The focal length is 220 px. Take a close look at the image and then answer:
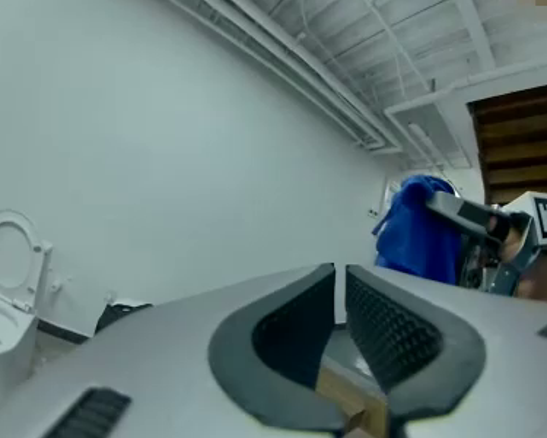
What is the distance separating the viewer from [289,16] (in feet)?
4.612

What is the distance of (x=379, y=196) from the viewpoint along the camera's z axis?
2.804 meters

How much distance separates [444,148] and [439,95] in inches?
51.11

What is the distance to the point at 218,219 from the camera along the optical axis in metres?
1.786

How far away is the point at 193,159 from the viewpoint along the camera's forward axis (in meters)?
1.637

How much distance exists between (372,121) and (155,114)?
192.5 centimetres

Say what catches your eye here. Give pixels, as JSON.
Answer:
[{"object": "cloth", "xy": [414, 228]}]

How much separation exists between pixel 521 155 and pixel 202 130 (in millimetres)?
3051

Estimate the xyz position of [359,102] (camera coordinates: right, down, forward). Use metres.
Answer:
(0.769, -1.070, 1.741)

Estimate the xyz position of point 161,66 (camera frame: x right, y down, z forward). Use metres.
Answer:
(-0.913, -1.052, 1.395)

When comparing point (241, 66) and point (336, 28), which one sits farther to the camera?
point (241, 66)

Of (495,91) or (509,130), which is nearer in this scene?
(495,91)

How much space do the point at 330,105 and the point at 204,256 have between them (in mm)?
1823

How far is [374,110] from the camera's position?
82.54 inches

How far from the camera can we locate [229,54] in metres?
1.612

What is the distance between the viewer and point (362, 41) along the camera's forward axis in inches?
53.52

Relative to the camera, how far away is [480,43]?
0.730m

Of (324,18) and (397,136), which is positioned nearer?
(324,18)
